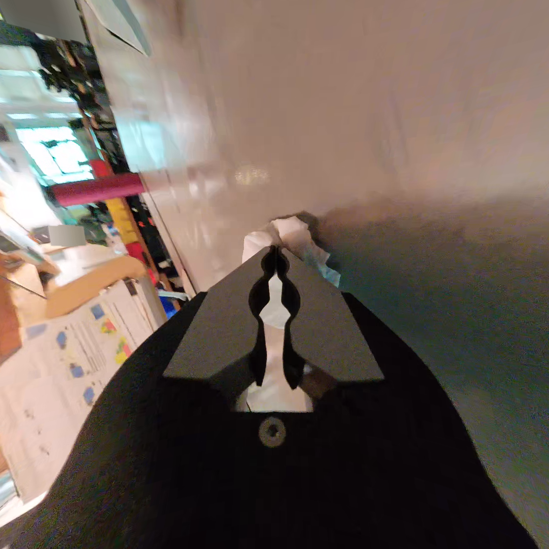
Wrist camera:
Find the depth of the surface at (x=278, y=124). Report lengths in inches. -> 4.7 in
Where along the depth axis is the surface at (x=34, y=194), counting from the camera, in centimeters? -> 452.8 cm
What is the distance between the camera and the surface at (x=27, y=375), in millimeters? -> 491 mm
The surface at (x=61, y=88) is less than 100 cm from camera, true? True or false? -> false
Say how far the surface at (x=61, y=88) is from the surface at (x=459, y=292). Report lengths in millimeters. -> 3620 mm
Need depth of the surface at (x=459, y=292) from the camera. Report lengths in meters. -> 0.075 m
